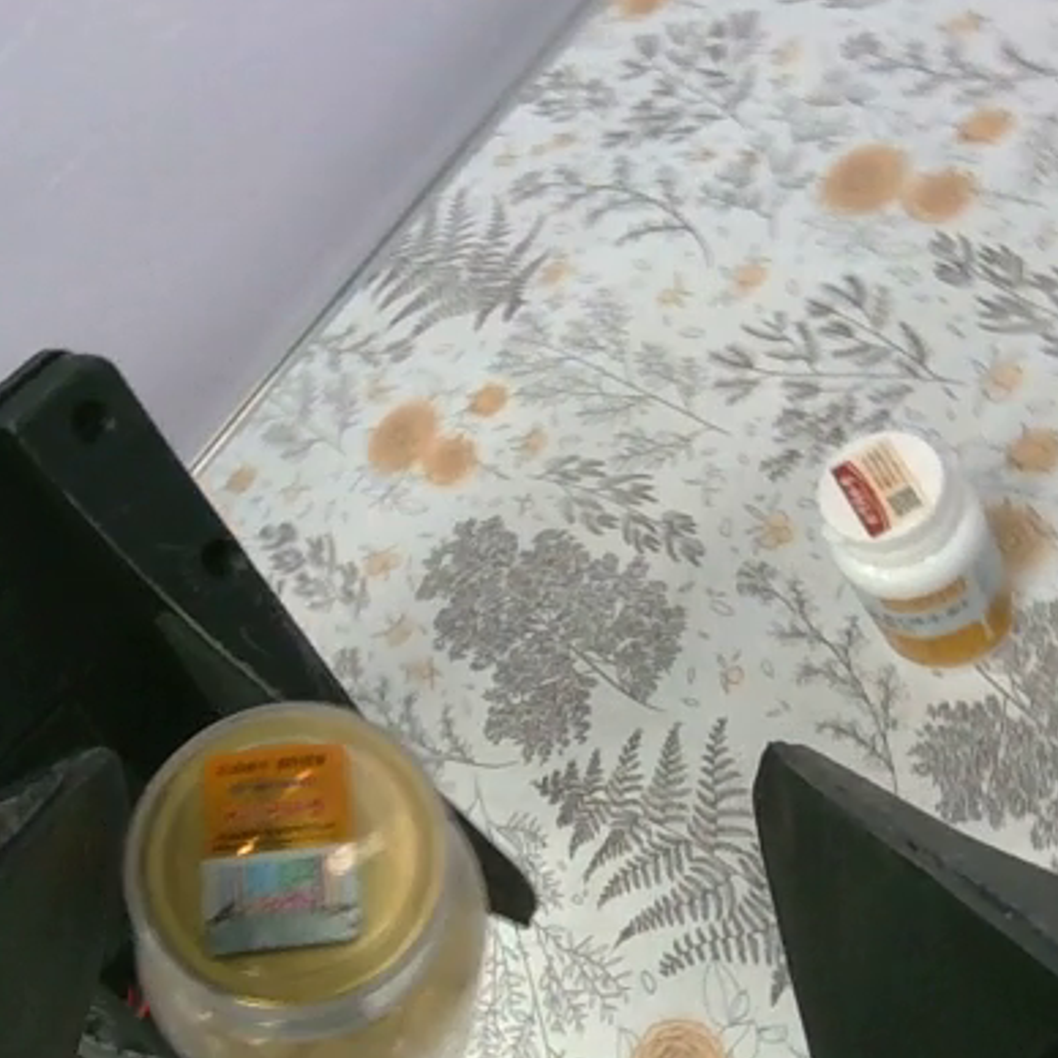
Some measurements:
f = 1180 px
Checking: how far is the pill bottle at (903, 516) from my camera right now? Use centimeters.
36.4 centimetres.

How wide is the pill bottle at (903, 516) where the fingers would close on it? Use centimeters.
4.7 centimetres.

